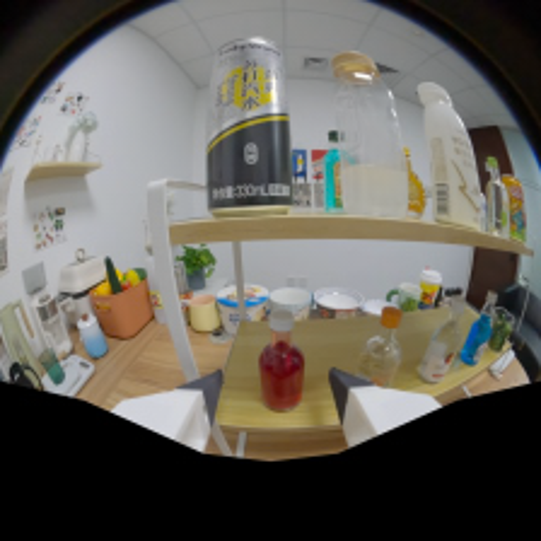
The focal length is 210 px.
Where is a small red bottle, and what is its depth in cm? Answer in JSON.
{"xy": [281, 361], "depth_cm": 15.0}
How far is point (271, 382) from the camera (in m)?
0.151
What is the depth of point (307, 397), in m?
0.180
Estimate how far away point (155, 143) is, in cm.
108.5
